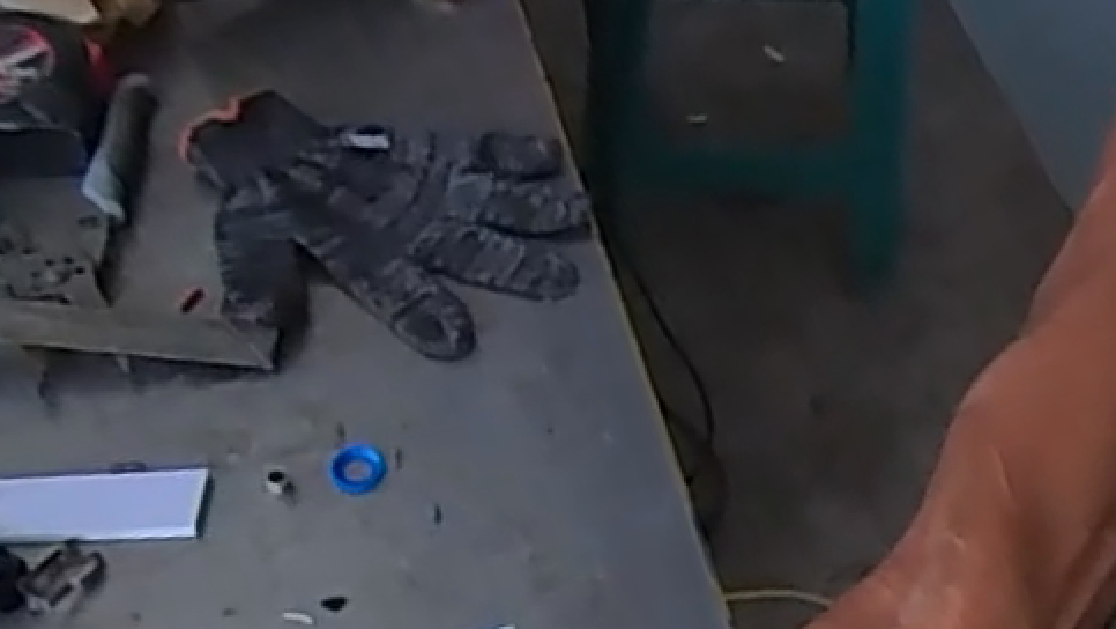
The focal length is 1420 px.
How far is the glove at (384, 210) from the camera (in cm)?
66.3
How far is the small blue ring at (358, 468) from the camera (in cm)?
59.6
